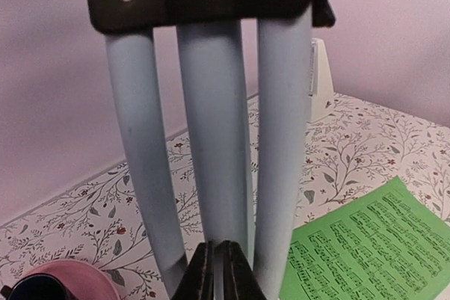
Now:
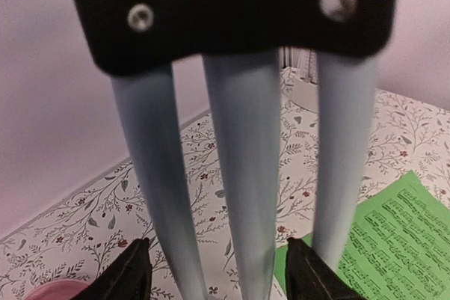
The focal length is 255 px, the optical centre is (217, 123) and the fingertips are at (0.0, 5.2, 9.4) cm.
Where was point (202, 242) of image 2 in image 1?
[196, 232]
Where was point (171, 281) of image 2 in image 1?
[154, 260]
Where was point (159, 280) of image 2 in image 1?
[152, 263]
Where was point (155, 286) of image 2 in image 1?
[149, 269]
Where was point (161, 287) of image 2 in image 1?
[153, 270]
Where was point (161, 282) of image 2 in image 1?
[155, 266]
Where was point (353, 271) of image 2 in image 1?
[336, 264]
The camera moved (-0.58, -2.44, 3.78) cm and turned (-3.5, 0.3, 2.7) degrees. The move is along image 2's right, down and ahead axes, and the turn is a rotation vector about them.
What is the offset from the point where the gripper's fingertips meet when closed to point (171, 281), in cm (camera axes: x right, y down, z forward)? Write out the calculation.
Same point in image 1: (154, 260)
Lens distortion: too large to triangulate
Estimated depth ≈ 28.5 cm
Right of the camera ≈ -6.0 cm
Down from the camera ≈ 20.6 cm
Offset = (right, down, depth) - fingertips = (-6.0, 20.6, 28.5) - (0.0, 5.2, 9.4) = (-6.0, 15.4, 19.1) cm
Between the fingers? no
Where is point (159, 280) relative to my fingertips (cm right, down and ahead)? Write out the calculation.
Same point in image 1: (152, 263)
Lens distortion: too large to triangulate
Estimated depth ≈ 28.7 cm
Right of the camera ≈ -7.7 cm
Down from the camera ≈ 20.8 cm
Offset = (right, down, depth) - fingertips = (-7.7, 20.8, 28.7) - (0.0, 5.2, 9.4) = (-7.7, 15.6, 19.3) cm
Between the fingers? no
